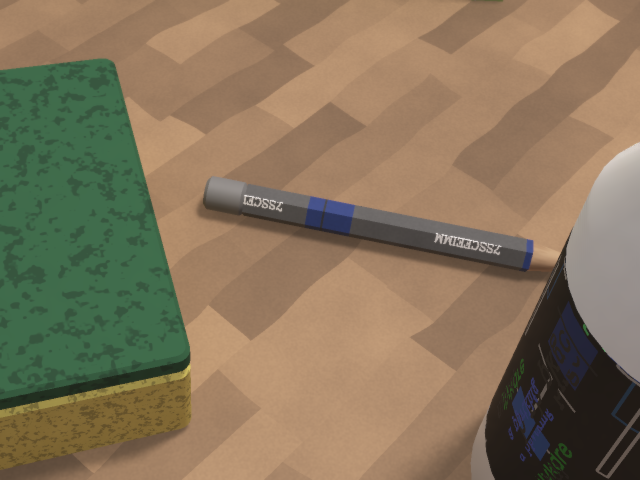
Hey, which is nearer the camera, pixel (320, 29) or the pencil at (377, 225)?
Options: the pencil at (377, 225) | pixel (320, 29)
the pencil at (377, 225)

Roughly how far is pixel (544, 359) from the pencil at (377, 225) in the actual scene?
Options: 93mm | 163mm
93mm

How far from pixel (320, 29) is pixel (434, 389)?
Options: 283mm | 150mm | 536mm | 79mm
150mm

How much distance lies between pixel (536, 218) and pixel (481, 281), point to point?
Options: 16mm | 32mm | 8mm
32mm

What's the depth of pixel (481, 281) in this frame?
Options: 166mm | 68mm | 259mm | 107mm
259mm

the depth at pixel (434, 389)?
Options: 1101mm | 108mm | 235mm | 508mm
235mm

